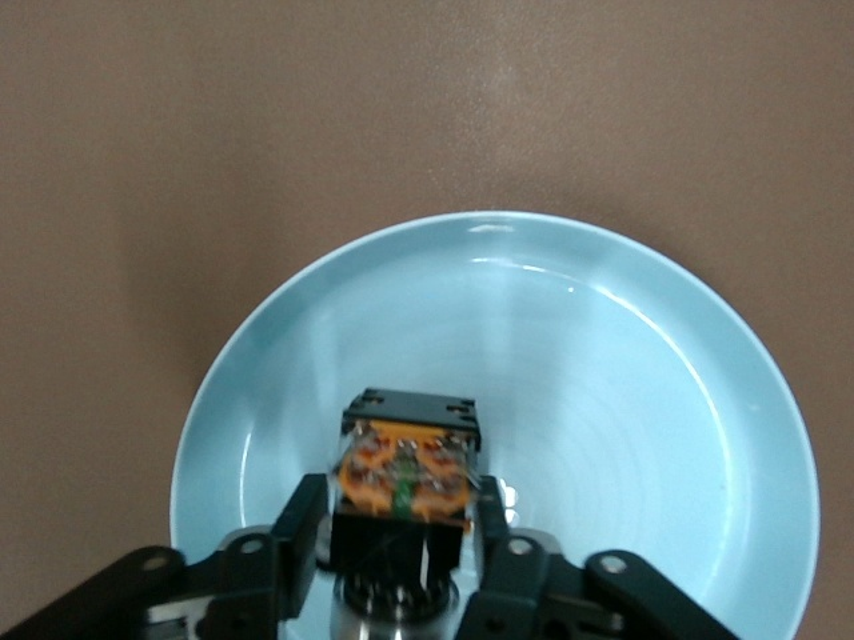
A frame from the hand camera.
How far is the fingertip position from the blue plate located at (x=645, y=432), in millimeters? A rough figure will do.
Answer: About 82mm.
